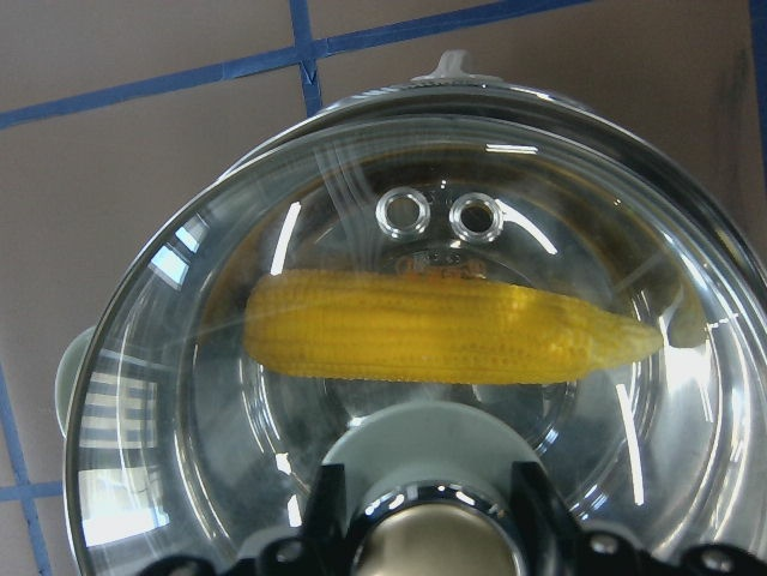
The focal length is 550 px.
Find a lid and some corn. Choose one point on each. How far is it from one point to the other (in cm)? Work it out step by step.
Lid: pixel (387, 227), depth ≈ 23.6 cm
Corn: pixel (315, 323), depth ≈ 23.1 cm
Difference across the image ≈ 5.0 cm
Depth difference = 23.6 - 23.1 = 0.5 cm
Total distance = √(difference across the image² + depth difference²) = √(5.0² + 0.5²) = 5.0 cm
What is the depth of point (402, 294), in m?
0.230
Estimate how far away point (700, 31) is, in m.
0.289
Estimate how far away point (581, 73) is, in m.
0.298
